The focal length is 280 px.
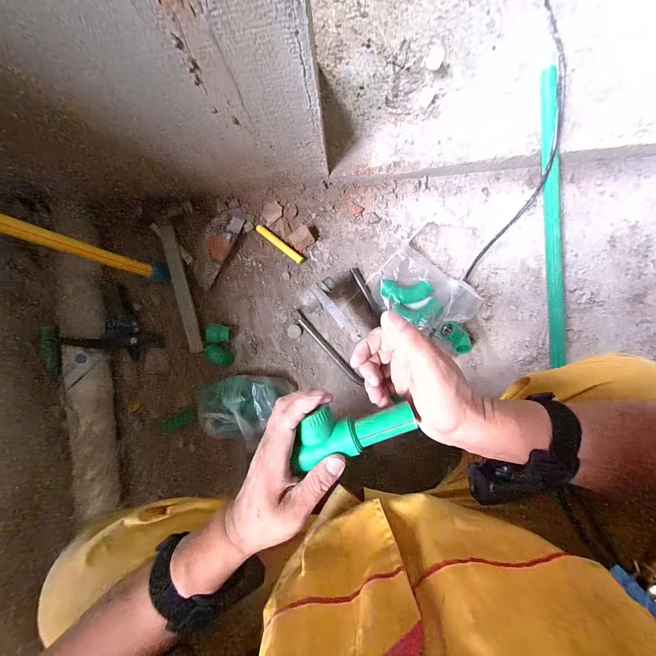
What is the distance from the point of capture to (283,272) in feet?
2.014

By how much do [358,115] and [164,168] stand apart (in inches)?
15.76

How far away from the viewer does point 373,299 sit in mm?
598

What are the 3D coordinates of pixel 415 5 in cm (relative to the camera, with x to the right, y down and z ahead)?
(17.0, -62.9, 53.7)

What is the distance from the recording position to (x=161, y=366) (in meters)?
0.644

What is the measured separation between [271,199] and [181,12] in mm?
329

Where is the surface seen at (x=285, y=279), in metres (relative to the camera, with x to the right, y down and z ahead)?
(-0.094, -0.107, 0.613)

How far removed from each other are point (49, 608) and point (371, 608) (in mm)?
325

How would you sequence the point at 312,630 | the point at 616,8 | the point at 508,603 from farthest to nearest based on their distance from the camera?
the point at 616,8 → the point at 312,630 → the point at 508,603

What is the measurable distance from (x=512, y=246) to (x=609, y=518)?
1.718 ft

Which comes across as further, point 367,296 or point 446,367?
point 367,296

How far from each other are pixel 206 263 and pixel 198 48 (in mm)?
371

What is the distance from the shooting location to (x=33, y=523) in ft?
1.655

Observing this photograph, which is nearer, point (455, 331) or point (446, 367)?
point (446, 367)

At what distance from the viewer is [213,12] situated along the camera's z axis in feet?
0.884

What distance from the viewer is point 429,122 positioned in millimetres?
542

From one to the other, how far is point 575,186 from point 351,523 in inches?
29.13

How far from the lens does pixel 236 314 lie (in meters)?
0.621

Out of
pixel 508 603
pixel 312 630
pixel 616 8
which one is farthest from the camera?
pixel 616 8

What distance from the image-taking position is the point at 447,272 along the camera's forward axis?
592 millimetres

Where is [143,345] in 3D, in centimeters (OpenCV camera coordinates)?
(-41.9, 3.9, 62.6)

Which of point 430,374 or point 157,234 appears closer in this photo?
point 430,374

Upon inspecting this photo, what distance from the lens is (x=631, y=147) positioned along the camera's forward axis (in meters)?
0.526
